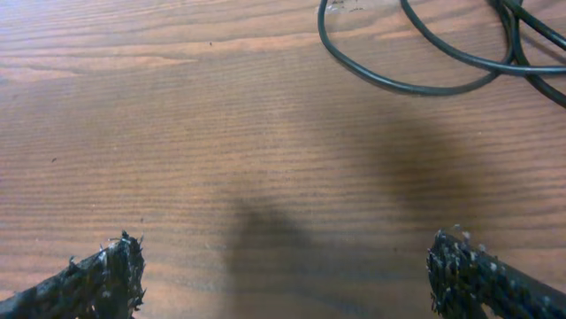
distance from camera to pixel column 306, row 157?
Options: 16.6 centimetres | 30.7 centimetres
=> 16.6 centimetres
Pixel column 346, row 206 is how far from the camera?
Options: 14.7 centimetres | 10.0 centimetres | 6.9 centimetres
=> 14.7 centimetres
Pixel column 294, row 70 and pixel column 413, row 186: which one is nearer to the camera?
Options: pixel column 413, row 186 | pixel column 294, row 70
=> pixel column 413, row 186
Where along the depth axis is pixel column 150, row 177, counting from the camera?
Options: 26.5 centimetres | 17.7 centimetres | 7.8 centimetres | 11.8 centimetres
=> 17.7 centimetres
Compute the depth difference, pixel column 239, row 46 minus pixel column 516, row 74.
Options: 8.5 centimetres | 5.6 centimetres
=> 5.6 centimetres
